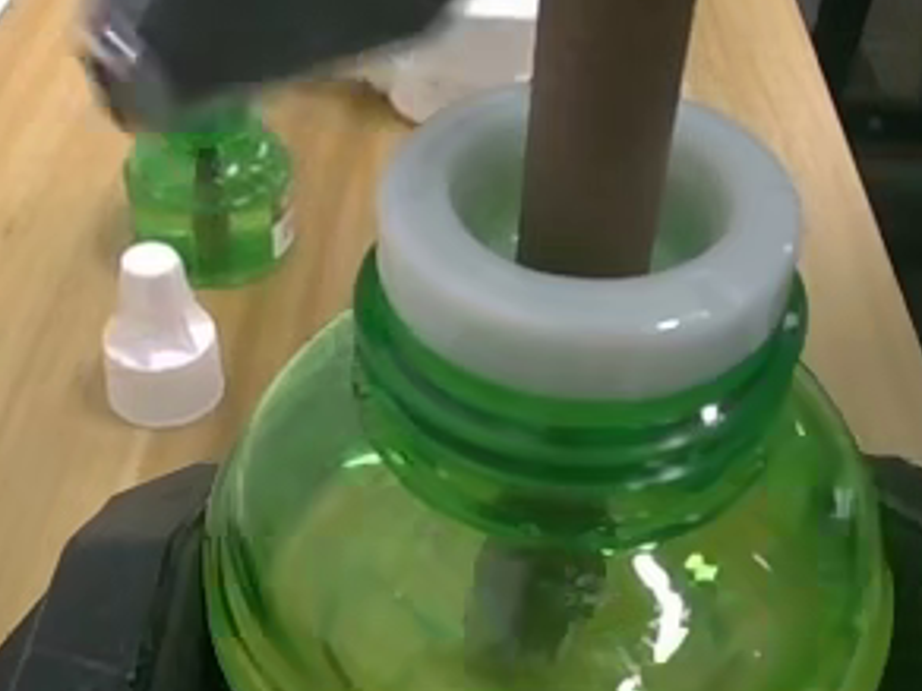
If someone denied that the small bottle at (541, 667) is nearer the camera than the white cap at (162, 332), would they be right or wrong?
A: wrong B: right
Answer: A
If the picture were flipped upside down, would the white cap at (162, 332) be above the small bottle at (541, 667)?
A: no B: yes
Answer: A
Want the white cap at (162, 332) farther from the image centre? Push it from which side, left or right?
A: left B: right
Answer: B
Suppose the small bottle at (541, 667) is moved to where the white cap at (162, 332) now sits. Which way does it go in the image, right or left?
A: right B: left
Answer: B
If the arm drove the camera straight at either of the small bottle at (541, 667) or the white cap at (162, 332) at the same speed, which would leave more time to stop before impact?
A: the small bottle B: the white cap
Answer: B
